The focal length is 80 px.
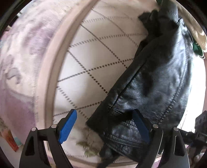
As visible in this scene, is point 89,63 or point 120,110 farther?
point 89,63

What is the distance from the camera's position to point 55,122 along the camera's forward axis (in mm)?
128

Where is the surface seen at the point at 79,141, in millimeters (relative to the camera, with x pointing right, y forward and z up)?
(-46, 123, -105)

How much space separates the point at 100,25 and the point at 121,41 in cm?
6.2

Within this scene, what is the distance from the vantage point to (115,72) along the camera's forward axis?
14.0 centimetres

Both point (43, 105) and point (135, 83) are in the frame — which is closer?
point (135, 83)

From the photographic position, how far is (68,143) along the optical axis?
0.373 feet

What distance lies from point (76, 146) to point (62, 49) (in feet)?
0.642

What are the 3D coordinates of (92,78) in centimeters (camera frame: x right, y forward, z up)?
(-1.9, 13.6, 1.5)

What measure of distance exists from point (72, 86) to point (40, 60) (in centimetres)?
10.5

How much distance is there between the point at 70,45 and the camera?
0.440 feet

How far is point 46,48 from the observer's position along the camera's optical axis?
0.433 ft

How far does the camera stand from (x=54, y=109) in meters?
0.131

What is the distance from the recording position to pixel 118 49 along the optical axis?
0.140m

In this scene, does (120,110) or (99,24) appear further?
(99,24)

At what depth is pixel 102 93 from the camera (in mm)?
138
